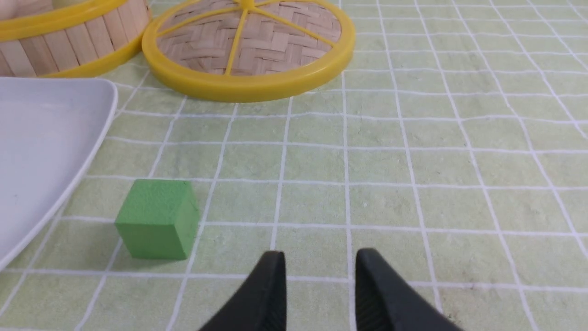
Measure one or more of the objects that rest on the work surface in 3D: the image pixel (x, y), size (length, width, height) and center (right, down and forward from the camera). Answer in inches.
- green cube: [157, 219]; [1.4, 1.3, 1.4]; [-3.1, 1.4, 10.1] in

